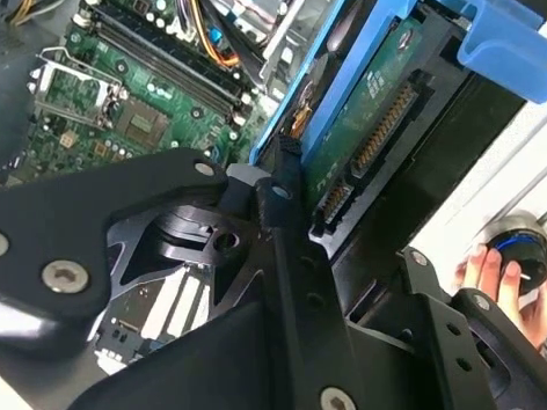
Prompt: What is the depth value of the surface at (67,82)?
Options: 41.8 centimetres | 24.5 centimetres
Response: 41.8 centimetres

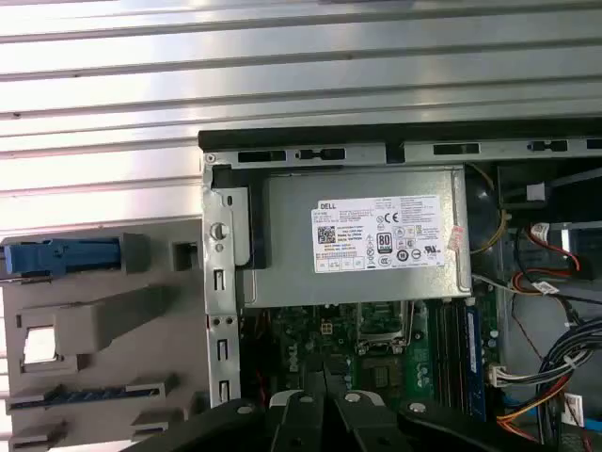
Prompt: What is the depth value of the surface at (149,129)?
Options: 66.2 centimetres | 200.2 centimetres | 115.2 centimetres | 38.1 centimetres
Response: 38.1 centimetres

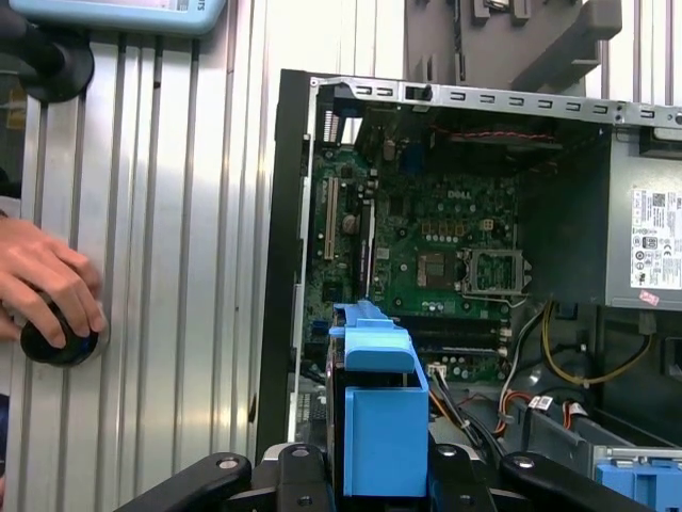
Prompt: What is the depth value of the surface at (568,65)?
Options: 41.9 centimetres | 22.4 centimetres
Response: 41.9 centimetres

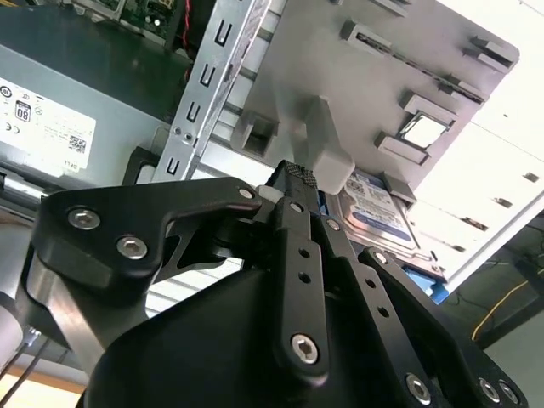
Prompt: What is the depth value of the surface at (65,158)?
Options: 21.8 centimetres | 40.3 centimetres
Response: 21.8 centimetres

